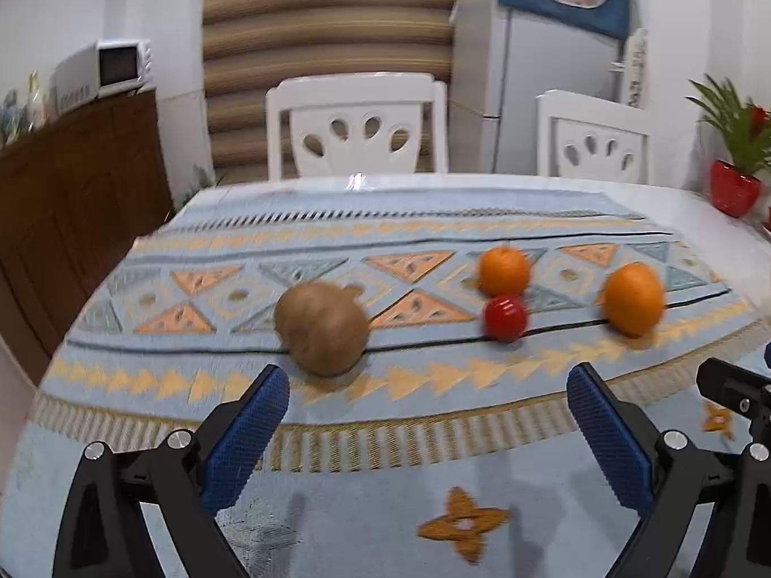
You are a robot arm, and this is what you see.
If someone pokes the right side of the kiwi from the camera's perspective, does it slide closer or farther with respect to the large orange located at (633, 290)?
farther
If I drag the large orange located at (633, 290) straight toward the kiwi, which way does it move in the image, right or left?
left
